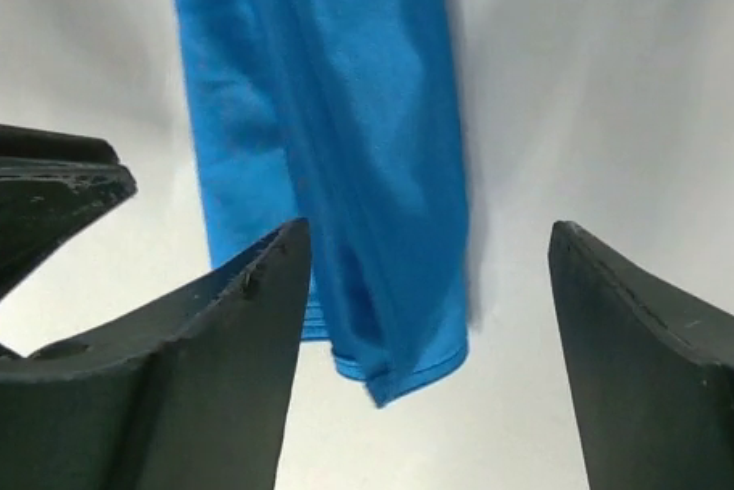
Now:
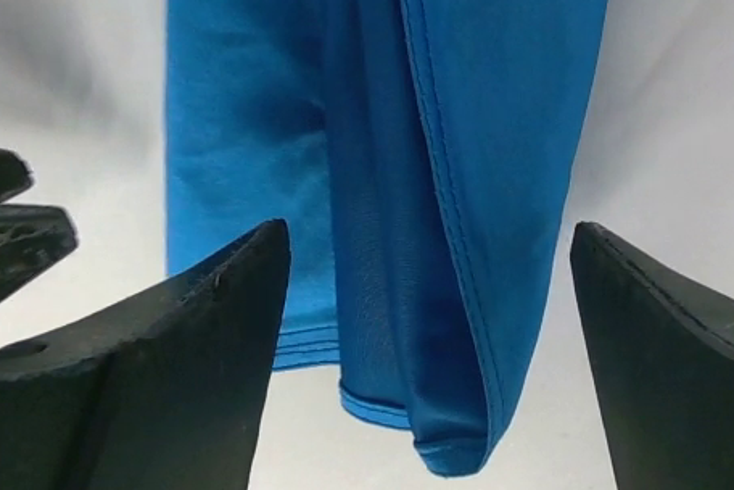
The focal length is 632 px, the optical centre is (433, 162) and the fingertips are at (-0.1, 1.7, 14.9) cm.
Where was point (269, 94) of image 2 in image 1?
[248, 121]
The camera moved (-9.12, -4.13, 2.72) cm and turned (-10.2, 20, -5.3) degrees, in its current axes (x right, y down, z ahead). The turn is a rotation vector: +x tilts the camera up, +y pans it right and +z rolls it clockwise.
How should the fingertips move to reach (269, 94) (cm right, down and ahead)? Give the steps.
Same point in image 1: (248, 121)
Lens distortion: small
With the camera's turn undone = (248, 121) rotated by (10.2, -20, 5.3) degrees = (-32, -48)
Shift in x = -32 - 269 = -301 px
Pixels from centre = -32 - 433 = -465 px
Depth = (focal length * move right - pixels from centre * move ahead) / shift = (632 * (-9.12) - (-465) * 2.72) / (-301) = (-5763.84 - (-1264.8)) / (-301) = -4499.04 / (-301) = 14.9 cm
Right of the camera = (x - centre x) * depth / focal length = (269 - 433) * 14.9 / 632 = -3.9 cm
Down from the camera = (y - centre y) * depth / focal length = (94 - 162) * 14.9 / 632 = -1.6 cm
From the fingertips = (right, down, depth) - fingertips = (-3.9, -1.6, 14.9) - (-0.1, 1.7, 14.9) = (-3.8, -3.3, 0.0) cm
Between the fingers? no
